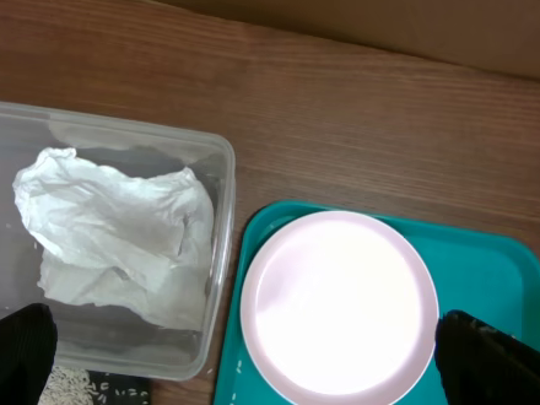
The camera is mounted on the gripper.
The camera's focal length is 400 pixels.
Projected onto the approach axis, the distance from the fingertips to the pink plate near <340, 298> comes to 0.23 m.
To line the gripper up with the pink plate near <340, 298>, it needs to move 0.09 m right.
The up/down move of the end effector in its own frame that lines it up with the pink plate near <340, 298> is 0.20 m down.
